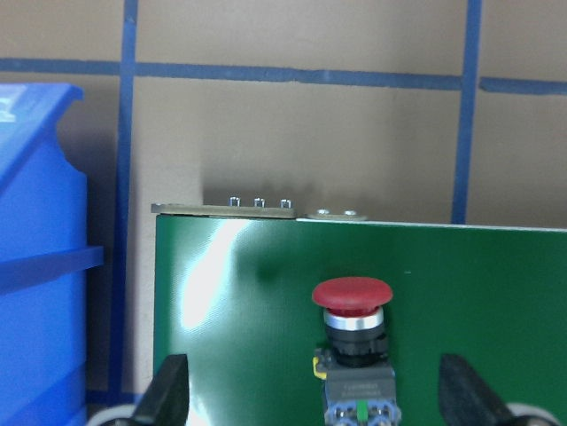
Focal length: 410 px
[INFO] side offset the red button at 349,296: right 2.0 centimeters
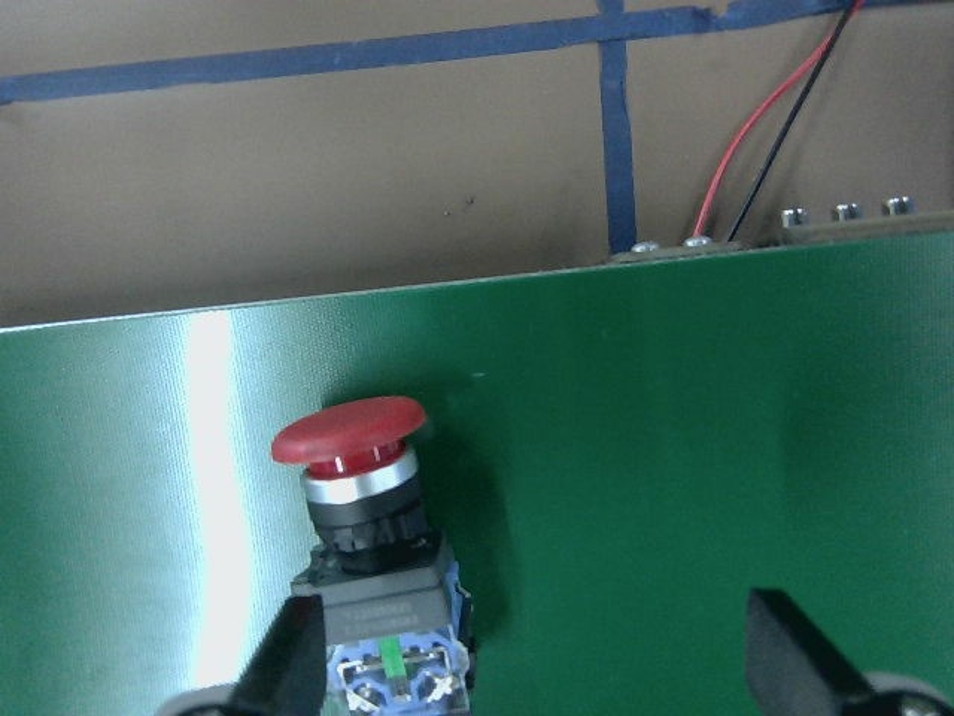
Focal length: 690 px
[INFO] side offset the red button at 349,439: left 4.4 centimeters
